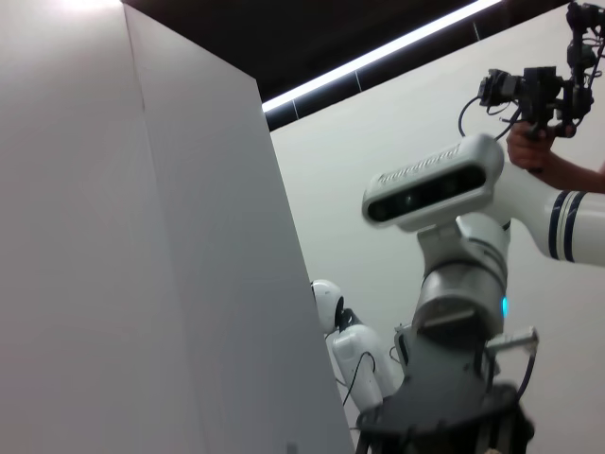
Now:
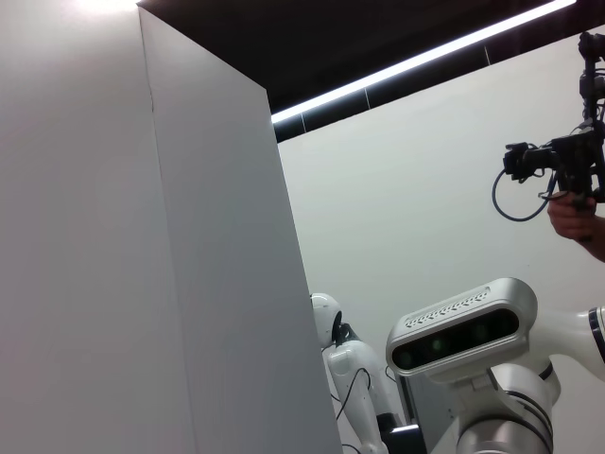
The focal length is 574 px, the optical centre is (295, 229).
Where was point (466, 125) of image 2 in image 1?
[459, 103]
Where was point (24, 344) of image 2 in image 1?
[29, 350]
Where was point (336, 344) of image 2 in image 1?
[339, 330]
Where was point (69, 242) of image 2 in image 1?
[68, 246]
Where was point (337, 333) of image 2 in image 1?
[339, 319]
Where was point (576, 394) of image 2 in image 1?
[579, 366]
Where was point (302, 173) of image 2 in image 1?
[297, 160]
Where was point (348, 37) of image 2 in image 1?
[336, 20]
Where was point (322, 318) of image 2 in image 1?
[324, 304]
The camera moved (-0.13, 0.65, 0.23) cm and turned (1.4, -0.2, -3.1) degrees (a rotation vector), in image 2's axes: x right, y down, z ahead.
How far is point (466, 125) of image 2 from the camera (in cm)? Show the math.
Same point in image 1: (459, 103)
Lens distortion: small
With the camera's turn undone = (459, 103) rotated by (-1.4, 0.2, 3.1) degrees = (467, 127)
Shift in y = 127 − 125 = 2 px, too small to triangulate
Depth ≈ 273.1 cm
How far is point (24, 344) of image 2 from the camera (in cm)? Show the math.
Same point in image 1: (29, 350)
Lens distortion: small
With the camera's turn undone = (29, 350) rotated by (-1.4, 0.2, 3.1) degrees = (24, 350)
Shift in y = 350 − 344 = 6 px, too small to triangulate
Depth ≈ 57.9 cm
